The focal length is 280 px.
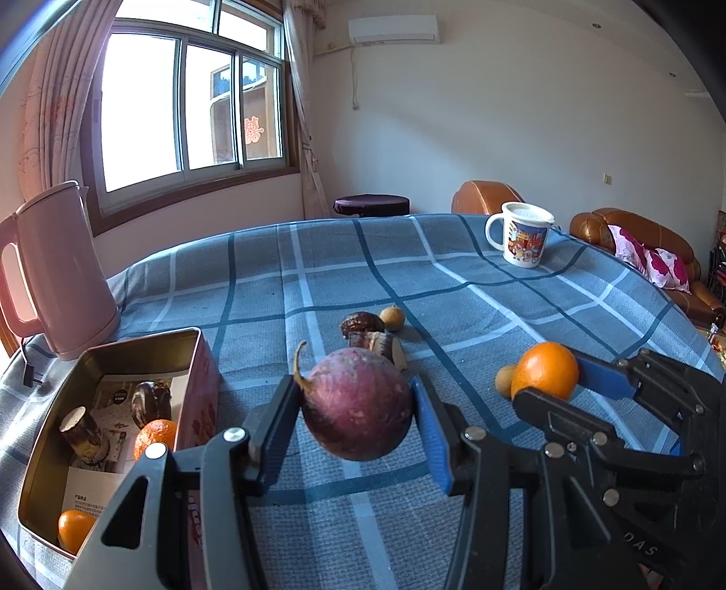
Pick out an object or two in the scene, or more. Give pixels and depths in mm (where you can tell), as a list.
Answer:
- curly stem (297, 376)
- pink kettle (59, 272)
- blue plaid-covered table (453, 281): 366 mm
- open metal tin box (55, 454)

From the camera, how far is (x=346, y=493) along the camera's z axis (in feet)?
0.441

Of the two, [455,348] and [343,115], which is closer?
[455,348]

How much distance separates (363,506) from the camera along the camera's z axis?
0.127 meters

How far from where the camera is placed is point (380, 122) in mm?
2077

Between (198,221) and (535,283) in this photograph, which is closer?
(535,283)

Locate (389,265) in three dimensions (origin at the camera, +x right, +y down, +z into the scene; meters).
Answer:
(0.053, -0.068, 0.414)

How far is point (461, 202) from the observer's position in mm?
1664

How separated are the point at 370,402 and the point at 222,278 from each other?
359 mm

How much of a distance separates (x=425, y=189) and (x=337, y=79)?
138.0cm

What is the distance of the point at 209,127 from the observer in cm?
124.9

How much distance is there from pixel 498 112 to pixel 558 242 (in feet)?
7.435

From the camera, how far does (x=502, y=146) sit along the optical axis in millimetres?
1902

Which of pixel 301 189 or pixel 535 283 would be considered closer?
pixel 535 283

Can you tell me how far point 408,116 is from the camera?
6.540 ft

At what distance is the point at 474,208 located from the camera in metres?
1.361

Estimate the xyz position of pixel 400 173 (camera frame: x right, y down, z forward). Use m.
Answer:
(0.416, -1.249, 2.293)

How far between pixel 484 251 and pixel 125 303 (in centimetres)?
63.4
